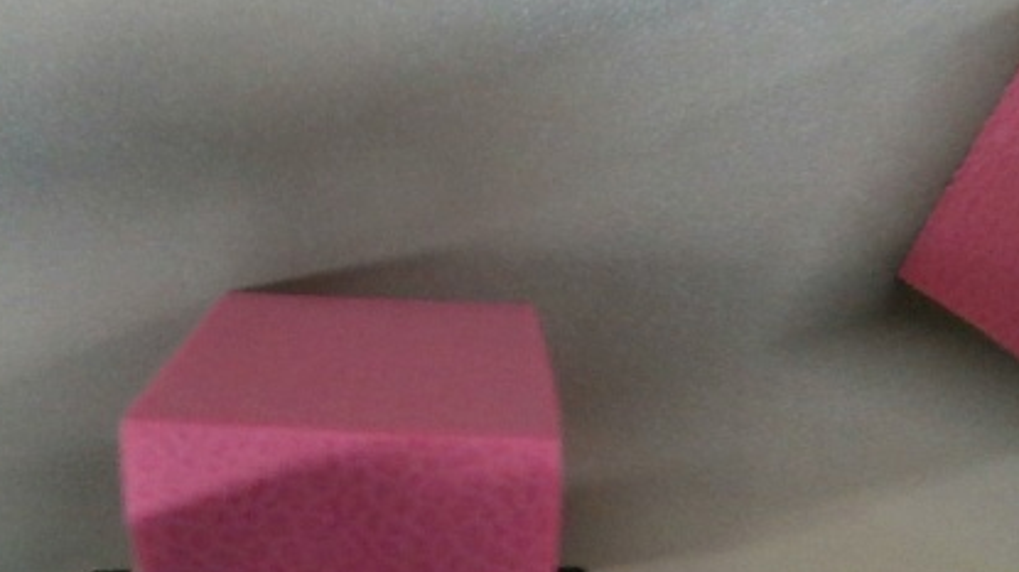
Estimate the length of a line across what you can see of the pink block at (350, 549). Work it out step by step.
Actual span: about 5.7 cm
Edge pixels: (133, 540), (555, 559)
Apparent span = sqrt((555 - 133)^2 + (559 - 540)^2) = 422 px
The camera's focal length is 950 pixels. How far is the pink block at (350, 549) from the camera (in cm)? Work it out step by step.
Distance from the camera = focal length * actual span / apparent span = 950 * 5.7 / 422 = 12.8 cm
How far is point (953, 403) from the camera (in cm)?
17.6
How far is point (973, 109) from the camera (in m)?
0.161
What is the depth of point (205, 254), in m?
0.177
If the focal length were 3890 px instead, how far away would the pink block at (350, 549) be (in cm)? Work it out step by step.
Distance from the camera = focal length * actual span / apparent span = 3890 * 5.7 / 422 = 52.5 cm
